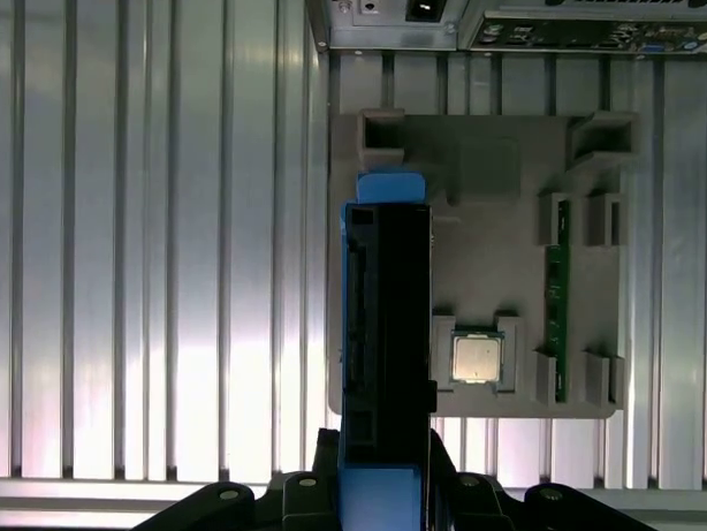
**From the viewpoint of this shot, is the slats near x=114, y=217 under 800mm away? Return JSON.**
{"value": true}

**The spot at pixel x=503, y=165 to the slats near x=114, y=217, how far? Measure in mm. Roughly is fine. Return JSON.**
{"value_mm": 283}

**Say whether the spot at pixel x=478, y=456 sits closer to the lens than the spot at pixel x=503, y=165 does. Return JSON.**
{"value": false}

**Please report the distance between the lens and the spot at pixel x=613, y=247. Measure in mm. Roughly is fine. Return JSON.**
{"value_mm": 324}

